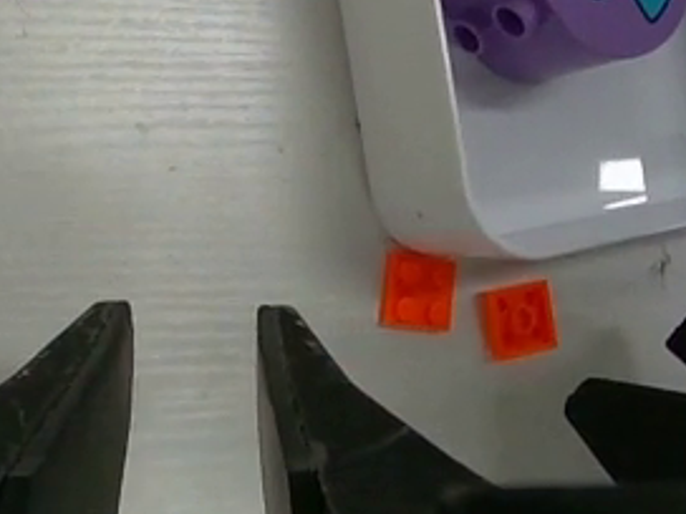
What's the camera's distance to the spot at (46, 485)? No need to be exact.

Somewhere near 85 millimeters.

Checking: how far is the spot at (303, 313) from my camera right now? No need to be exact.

Depth: 211 millimeters.

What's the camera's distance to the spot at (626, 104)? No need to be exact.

About 246 millimeters from the camera.

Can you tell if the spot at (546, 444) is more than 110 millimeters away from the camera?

Yes.

